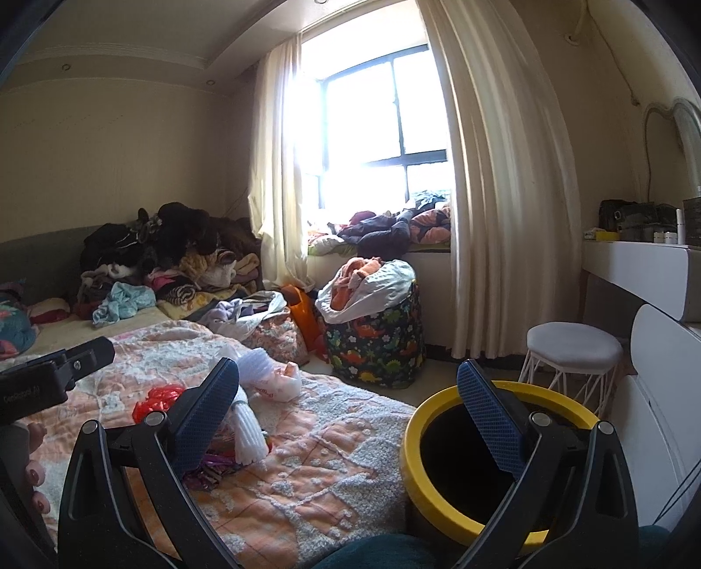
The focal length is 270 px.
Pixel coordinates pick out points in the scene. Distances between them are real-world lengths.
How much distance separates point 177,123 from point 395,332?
2880 mm

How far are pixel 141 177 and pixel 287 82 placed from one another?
1565 mm

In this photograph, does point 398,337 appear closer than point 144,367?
No

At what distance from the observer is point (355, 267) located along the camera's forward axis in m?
1.35

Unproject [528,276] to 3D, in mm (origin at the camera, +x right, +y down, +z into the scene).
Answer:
(870, -51, 1097)

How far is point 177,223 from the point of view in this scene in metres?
1.56

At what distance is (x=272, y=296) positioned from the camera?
5.504ft

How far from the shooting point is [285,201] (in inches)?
70.37

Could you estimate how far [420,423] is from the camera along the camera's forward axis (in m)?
0.27

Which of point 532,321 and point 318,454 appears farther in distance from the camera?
point 532,321

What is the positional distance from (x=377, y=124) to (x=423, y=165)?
65.6cm

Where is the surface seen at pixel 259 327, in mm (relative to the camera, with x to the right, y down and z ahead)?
(-494, 219, 1418)

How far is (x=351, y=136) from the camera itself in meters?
2.45

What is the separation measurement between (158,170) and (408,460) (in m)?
2.85

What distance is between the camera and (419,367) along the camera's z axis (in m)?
1.36

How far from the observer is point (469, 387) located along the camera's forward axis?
0.10 m

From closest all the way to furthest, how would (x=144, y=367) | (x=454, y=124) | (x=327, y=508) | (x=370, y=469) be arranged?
(x=327, y=508) < (x=370, y=469) < (x=144, y=367) < (x=454, y=124)

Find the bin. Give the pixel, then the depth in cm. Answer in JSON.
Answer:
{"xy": [443, 416], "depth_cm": 30.7}
